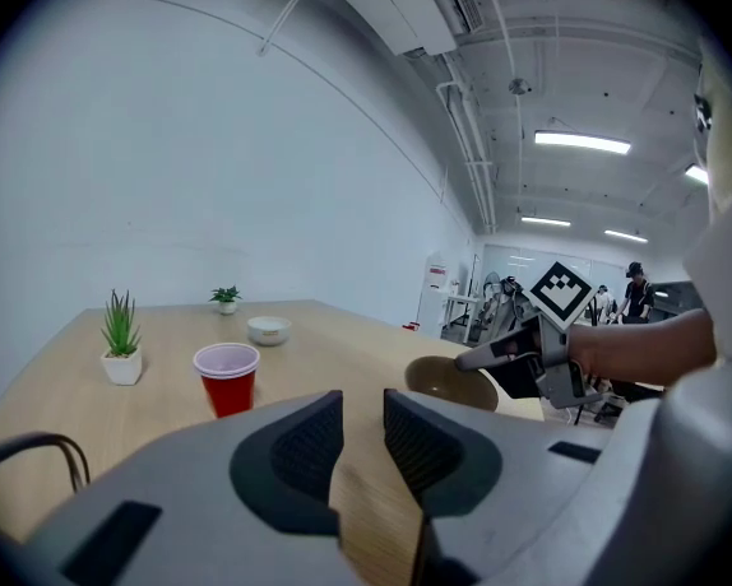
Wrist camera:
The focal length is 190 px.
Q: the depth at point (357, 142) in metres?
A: 1.155m
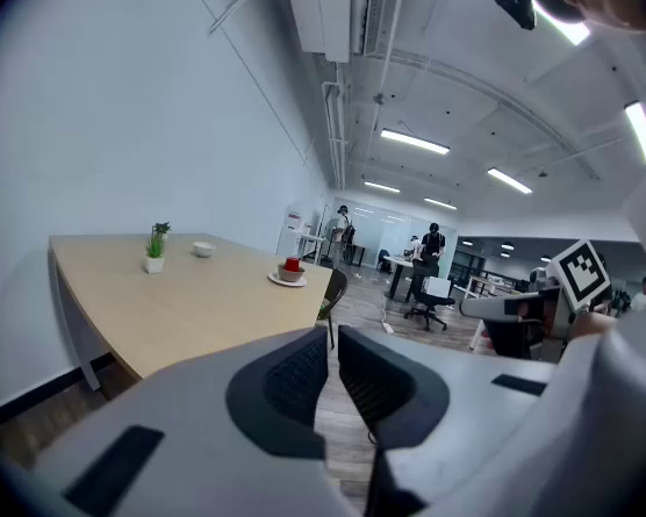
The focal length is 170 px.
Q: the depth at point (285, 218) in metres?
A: 2.937m
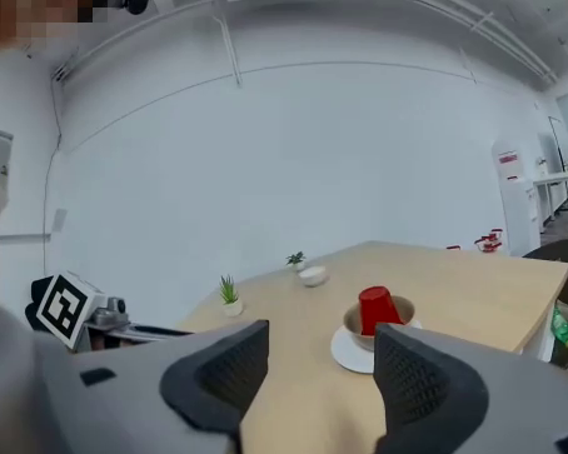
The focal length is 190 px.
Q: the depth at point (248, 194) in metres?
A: 1.158m
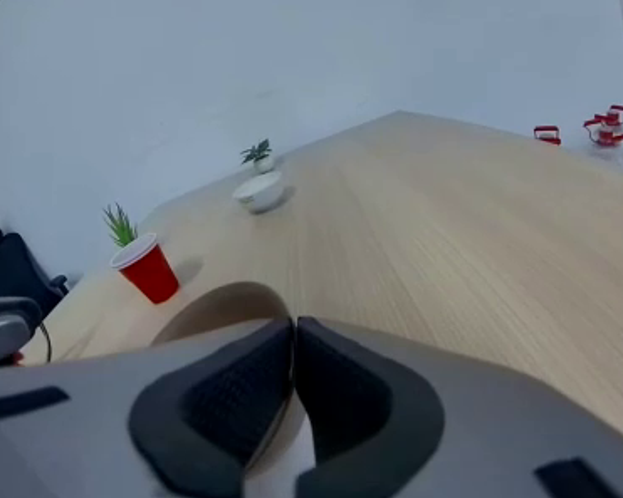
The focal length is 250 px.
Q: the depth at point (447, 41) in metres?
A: 0.673m
